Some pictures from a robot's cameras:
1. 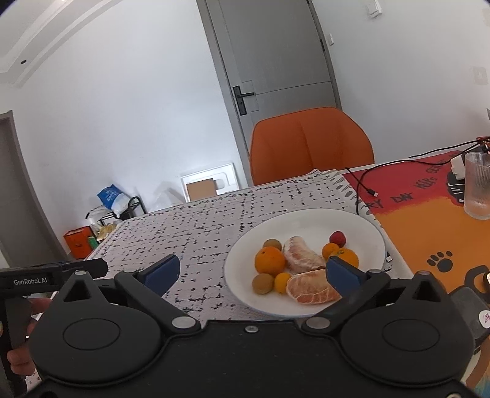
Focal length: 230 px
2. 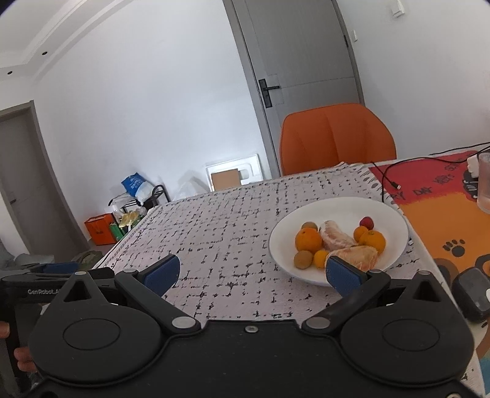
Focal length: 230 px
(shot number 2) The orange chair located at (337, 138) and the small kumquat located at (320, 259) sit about 0.704m from each other.
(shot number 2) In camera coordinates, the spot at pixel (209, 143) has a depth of 1.877m.
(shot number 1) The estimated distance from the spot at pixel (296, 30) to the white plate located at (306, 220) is 1.725m.
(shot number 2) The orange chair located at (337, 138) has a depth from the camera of 0.855m.
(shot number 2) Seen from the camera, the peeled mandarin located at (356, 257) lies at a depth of 0.257m.
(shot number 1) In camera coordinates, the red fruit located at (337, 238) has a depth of 0.293m.
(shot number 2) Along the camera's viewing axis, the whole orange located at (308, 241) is 0.316m out.
